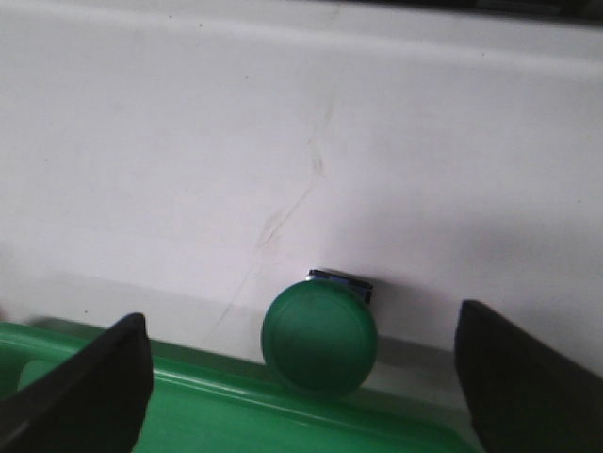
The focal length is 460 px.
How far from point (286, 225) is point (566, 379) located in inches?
6.64

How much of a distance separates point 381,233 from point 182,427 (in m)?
0.137

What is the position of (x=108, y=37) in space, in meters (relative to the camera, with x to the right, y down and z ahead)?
(-0.106, -0.100, 0.262)

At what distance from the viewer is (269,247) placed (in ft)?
0.776

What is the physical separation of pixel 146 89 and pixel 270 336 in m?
0.165

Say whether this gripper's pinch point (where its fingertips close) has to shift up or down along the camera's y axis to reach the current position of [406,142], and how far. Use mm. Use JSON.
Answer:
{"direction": "up", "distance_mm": 68}

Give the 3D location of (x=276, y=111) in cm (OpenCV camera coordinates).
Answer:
(-1.2, -5.4, 24.4)

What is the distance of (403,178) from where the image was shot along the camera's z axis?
23.1 cm

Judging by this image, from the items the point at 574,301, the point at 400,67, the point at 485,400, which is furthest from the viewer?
the point at 400,67

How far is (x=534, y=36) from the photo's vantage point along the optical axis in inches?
9.04

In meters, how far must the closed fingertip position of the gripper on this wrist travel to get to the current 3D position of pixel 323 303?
0.039

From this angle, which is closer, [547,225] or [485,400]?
[485,400]

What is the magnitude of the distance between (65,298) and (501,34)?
0.260 metres

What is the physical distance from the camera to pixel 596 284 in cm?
21.5

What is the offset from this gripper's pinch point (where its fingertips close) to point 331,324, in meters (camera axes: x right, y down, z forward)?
(0.008, 0.004, 0.038)

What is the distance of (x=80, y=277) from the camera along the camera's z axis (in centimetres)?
24.7

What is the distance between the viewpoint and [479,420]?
10.4cm

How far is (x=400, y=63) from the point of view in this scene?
0.238 m

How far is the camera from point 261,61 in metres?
0.248

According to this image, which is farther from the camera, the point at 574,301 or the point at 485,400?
the point at 574,301

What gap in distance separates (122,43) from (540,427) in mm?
264

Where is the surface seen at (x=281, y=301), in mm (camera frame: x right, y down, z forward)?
(-6, 29, 158)

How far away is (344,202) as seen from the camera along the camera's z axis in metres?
0.234

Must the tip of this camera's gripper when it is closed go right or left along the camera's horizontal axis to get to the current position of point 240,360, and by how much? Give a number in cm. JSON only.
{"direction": "left", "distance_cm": 3.2}

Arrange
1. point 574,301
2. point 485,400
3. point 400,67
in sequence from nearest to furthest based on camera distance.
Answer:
point 485,400 → point 574,301 → point 400,67

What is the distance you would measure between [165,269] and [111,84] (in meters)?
0.108
